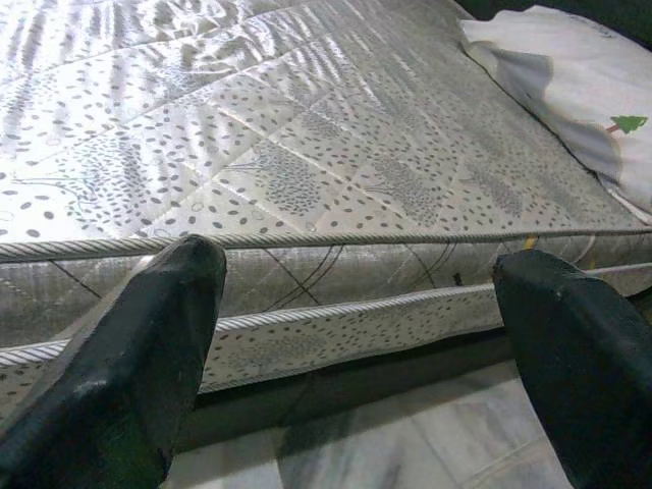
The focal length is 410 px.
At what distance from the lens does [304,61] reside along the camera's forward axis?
62.0 centimetres

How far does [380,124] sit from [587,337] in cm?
53.3

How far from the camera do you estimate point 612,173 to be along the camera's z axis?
73.8 cm

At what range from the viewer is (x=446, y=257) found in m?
0.45

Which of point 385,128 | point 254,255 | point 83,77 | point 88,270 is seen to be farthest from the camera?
point 385,128

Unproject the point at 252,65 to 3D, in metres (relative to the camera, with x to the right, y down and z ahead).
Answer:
(-0.102, -0.233, 0.553)

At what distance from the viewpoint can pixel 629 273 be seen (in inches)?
28.44

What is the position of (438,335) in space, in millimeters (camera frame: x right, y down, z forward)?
(159, 138, 598)

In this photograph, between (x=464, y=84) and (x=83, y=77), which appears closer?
(x=83, y=77)

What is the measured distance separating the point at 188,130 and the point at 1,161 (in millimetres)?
155

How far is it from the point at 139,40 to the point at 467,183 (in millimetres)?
447

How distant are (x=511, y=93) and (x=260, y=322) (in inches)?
32.67

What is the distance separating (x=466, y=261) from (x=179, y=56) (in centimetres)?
42.0

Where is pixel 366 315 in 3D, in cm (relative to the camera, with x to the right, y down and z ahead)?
(4.0, 7.8, 43.2)

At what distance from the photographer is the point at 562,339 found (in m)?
0.07

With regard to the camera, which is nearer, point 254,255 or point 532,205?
point 254,255

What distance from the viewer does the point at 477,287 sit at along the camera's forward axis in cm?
50.4

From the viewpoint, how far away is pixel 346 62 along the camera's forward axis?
0.68 metres

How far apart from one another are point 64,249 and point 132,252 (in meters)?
0.04

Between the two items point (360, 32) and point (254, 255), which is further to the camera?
point (360, 32)

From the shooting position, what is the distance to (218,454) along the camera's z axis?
0.62 m

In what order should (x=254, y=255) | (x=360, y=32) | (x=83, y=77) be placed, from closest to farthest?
1. (x=254, y=255)
2. (x=83, y=77)
3. (x=360, y=32)

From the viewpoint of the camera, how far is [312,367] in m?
0.51
